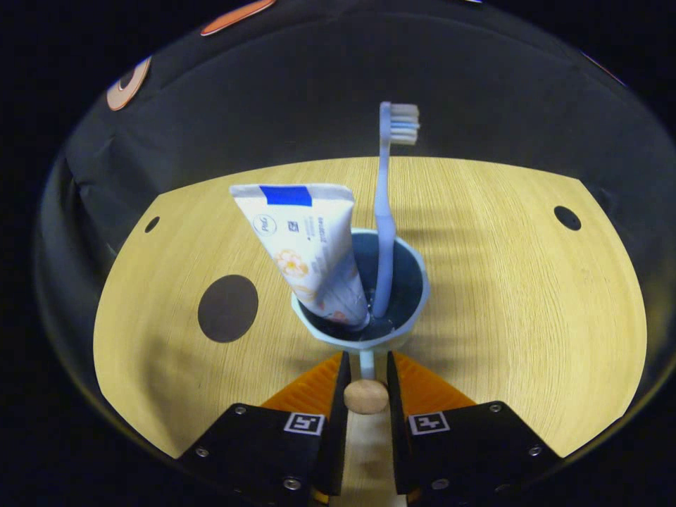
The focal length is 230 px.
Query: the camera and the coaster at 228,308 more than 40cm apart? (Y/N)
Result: N
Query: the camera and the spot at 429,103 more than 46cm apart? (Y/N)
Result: N
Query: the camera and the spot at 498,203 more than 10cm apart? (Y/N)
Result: Y
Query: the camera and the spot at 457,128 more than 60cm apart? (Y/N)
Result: N
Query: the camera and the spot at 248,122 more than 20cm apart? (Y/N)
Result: Y
